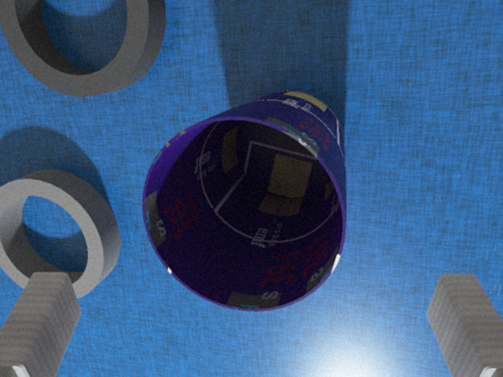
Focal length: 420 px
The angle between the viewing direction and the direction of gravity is 23°.
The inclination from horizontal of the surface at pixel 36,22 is 90°.
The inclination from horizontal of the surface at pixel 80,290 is 0°.
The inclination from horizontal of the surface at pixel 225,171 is 88°.
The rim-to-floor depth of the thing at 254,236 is 120 millimetres.
